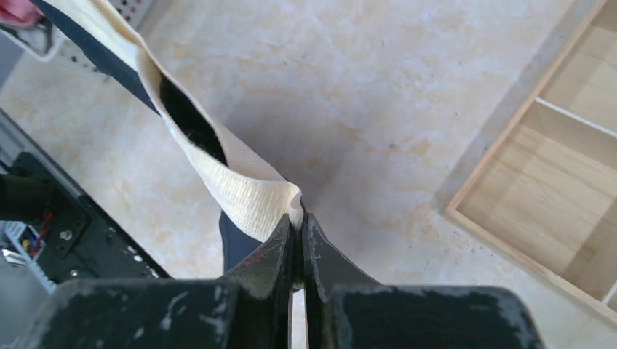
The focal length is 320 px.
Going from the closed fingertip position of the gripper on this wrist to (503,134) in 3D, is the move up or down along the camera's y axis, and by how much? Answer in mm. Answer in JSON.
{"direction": "up", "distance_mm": 54}

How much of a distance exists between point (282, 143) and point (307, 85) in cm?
7.4

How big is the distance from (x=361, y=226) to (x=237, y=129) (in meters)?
0.19

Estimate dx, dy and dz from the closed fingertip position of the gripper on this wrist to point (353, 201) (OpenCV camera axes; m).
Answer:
(0.051, 0.006, 0.177)

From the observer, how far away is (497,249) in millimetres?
278

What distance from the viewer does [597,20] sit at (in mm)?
280

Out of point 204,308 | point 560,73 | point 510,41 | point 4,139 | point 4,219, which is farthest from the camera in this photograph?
point 4,139

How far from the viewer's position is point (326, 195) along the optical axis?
1.102 feet

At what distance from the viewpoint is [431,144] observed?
0.31 metres

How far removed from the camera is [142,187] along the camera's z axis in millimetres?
417

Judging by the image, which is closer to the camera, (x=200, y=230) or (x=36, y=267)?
(x=200, y=230)

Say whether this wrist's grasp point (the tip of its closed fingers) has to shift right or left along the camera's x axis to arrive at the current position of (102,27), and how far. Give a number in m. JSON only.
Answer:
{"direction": "left", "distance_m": 0.131}

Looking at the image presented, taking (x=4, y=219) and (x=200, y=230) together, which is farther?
(x=4, y=219)

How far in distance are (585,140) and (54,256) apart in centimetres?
62.7

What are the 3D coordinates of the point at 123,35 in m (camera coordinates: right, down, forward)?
(-0.121, -0.092, 0.203)

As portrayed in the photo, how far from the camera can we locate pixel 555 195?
269mm

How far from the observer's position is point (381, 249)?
1.012 feet

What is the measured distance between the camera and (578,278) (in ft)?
0.83

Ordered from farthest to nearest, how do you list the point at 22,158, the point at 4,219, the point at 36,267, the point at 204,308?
the point at 22,158, the point at 36,267, the point at 4,219, the point at 204,308

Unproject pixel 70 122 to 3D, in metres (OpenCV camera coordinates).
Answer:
(-0.373, -0.085, 0.486)

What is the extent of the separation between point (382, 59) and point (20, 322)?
59.2 centimetres

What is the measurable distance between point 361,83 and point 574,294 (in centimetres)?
26.0

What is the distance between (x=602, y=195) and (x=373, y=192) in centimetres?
18.9

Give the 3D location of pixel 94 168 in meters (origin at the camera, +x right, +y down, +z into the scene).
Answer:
(-0.311, -0.012, 0.452)

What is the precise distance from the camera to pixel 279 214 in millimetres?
148

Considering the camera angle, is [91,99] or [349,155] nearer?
[349,155]

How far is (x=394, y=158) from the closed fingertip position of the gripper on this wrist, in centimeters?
19.9
